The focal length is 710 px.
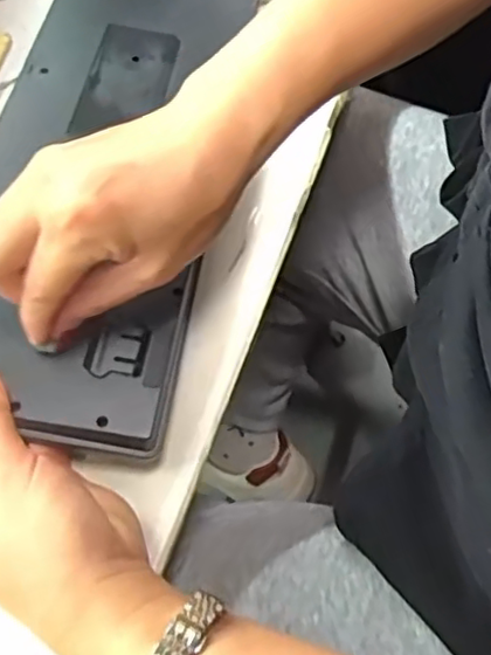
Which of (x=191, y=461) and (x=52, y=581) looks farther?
(x=191, y=461)

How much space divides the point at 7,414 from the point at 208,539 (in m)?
0.144

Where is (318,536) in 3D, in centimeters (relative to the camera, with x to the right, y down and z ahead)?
(4.1, 11.6, 41.6)

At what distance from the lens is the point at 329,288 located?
1.875 feet

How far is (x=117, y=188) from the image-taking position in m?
0.287

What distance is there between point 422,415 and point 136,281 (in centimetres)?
18.0

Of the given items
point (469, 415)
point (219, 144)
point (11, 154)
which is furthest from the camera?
point (11, 154)

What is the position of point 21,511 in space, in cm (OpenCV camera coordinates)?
(-8.9, 7.2, 29.6)

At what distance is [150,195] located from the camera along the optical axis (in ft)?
0.960

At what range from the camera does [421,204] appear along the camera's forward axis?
0.500 meters

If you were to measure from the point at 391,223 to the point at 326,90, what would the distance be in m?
0.201

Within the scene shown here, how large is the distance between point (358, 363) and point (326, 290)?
0.563 metres

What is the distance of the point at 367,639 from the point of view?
0.360 m

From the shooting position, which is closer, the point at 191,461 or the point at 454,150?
the point at 191,461

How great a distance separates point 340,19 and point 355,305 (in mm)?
273

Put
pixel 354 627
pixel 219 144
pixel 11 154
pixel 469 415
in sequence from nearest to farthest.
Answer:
pixel 469 415
pixel 219 144
pixel 354 627
pixel 11 154

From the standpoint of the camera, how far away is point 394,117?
1.716ft

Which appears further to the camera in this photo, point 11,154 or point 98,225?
point 11,154

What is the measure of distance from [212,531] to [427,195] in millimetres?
268

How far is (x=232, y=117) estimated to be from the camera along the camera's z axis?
302 millimetres

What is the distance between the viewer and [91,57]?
44.2 cm

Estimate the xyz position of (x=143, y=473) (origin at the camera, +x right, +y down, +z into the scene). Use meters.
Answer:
(-0.051, 0.071, 0.367)

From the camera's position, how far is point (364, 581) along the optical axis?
383 millimetres
